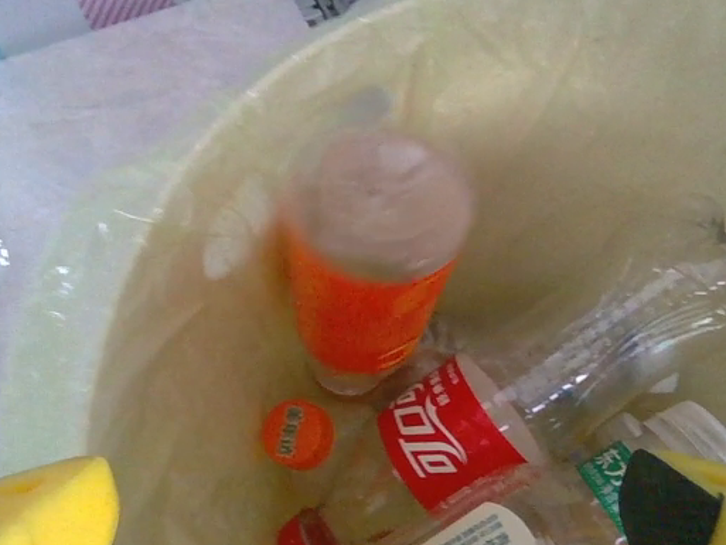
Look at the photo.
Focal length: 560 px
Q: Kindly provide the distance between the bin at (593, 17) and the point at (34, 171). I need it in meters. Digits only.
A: 0.477
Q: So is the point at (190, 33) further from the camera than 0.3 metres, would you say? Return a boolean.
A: True
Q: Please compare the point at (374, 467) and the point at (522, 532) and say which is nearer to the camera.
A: point at (522, 532)
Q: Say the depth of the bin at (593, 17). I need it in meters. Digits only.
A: 0.181
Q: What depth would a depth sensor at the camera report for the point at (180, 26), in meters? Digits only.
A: 0.558
